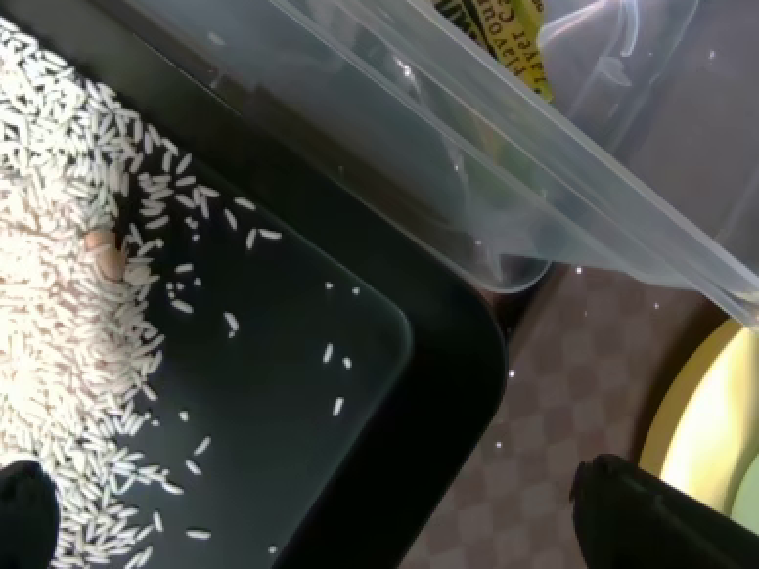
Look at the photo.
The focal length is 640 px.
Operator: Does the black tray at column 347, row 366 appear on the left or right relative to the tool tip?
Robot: Right
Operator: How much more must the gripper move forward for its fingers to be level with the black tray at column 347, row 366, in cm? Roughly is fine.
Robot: Roughly 10 centimetres
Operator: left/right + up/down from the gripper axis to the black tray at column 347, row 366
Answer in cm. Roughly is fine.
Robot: 1 centimetre to the right, 5 centimetres down
